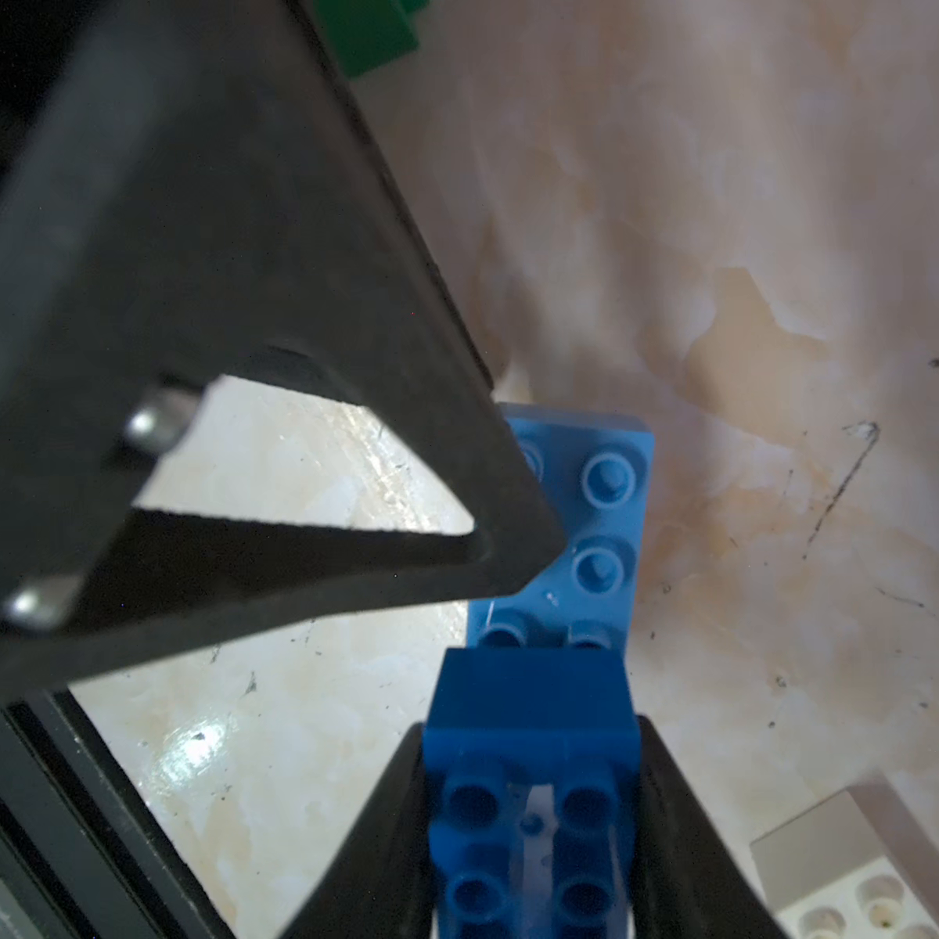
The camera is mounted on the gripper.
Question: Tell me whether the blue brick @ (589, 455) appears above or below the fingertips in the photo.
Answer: above

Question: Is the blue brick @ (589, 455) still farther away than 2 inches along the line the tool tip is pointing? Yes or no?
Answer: no

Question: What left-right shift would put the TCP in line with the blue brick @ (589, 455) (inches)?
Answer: 0.3 right

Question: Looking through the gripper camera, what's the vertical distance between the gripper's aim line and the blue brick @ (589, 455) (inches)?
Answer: 1.8 up

